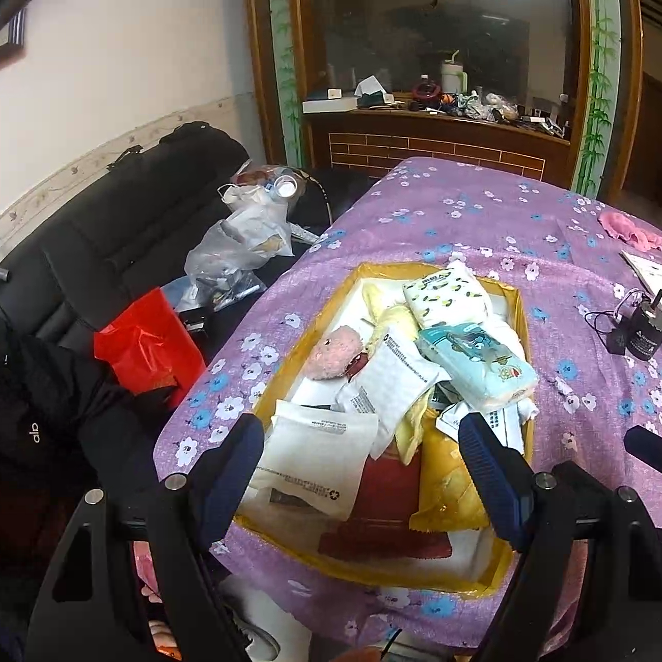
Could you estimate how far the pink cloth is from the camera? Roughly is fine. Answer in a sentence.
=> The pink cloth appears at a camera distance of 506 mm.
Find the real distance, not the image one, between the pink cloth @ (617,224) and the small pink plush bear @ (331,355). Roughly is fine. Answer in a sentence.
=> The estimated distance from the small pink plush bear @ (331,355) to the pink cloth @ (617,224) is 716 mm.
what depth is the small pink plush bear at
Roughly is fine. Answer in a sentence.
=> The z-distance from the camera to the small pink plush bear is 248 mm.
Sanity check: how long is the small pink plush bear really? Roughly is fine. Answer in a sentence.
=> End to end, the small pink plush bear spans about 53 mm.
